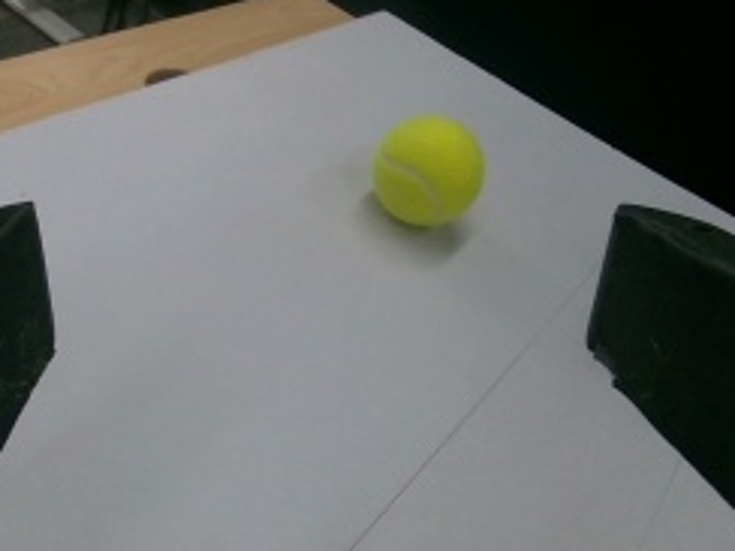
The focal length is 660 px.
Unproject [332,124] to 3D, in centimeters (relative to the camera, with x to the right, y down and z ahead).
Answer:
(-2.7, -10.9, 48.0)

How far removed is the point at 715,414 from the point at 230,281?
0.915 feet

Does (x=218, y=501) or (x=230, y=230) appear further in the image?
(x=230, y=230)

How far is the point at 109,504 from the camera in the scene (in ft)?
0.78

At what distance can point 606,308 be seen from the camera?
0.10 m

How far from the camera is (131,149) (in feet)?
1.28

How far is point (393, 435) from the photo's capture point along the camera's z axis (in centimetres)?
30.4

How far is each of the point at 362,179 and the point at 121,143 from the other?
0.16 metres

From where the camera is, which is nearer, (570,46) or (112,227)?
(112,227)

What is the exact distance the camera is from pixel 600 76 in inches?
39.27

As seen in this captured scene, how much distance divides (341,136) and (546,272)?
0.550 feet

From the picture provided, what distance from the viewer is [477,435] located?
0.32 m

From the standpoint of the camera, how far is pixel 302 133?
0.46 metres

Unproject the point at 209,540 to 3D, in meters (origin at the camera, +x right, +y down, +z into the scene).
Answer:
(-0.060, 0.101, 0.240)

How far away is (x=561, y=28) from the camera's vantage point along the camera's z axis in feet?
3.41

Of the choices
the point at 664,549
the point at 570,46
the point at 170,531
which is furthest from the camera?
the point at 570,46

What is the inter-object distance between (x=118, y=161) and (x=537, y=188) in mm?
299

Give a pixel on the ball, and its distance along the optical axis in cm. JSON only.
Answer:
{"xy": [426, 170], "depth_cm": 38.2}
